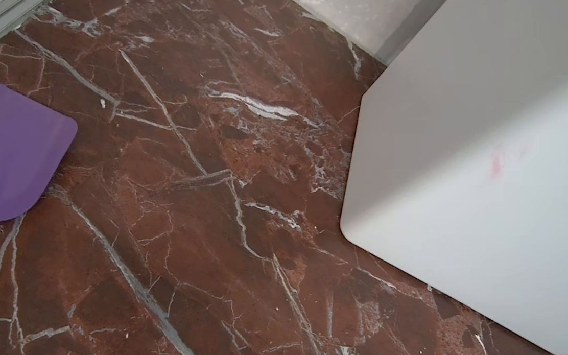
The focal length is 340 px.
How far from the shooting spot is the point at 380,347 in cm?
30.3

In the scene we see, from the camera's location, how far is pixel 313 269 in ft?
1.004

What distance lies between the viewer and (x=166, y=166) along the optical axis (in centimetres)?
28.0

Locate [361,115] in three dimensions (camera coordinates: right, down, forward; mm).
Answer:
(79, -61, 413)

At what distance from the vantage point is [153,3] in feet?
1.189

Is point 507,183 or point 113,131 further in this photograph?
point 113,131

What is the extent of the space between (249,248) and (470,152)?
16.0cm

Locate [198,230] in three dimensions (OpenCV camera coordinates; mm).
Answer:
(-70, 40, 269)

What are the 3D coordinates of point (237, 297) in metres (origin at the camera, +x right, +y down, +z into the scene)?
(-0.037, 0.087, 0.259)

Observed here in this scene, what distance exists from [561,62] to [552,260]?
0.435ft

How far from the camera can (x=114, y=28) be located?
321mm

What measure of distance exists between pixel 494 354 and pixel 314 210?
0.211m

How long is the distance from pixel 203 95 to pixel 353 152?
165 millimetres

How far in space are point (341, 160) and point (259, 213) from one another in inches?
4.87

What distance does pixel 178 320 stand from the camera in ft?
0.749

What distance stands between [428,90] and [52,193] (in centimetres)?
30.0

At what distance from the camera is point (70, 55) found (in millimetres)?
282

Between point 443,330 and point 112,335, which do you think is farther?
point 443,330

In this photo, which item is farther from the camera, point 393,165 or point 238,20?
point 238,20

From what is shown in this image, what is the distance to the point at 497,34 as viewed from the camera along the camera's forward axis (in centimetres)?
26.7

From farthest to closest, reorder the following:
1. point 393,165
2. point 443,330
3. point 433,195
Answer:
1. point 443,330
2. point 393,165
3. point 433,195

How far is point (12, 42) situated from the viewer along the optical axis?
260 millimetres

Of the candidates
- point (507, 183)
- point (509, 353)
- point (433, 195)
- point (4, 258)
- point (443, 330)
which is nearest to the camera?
point (4, 258)
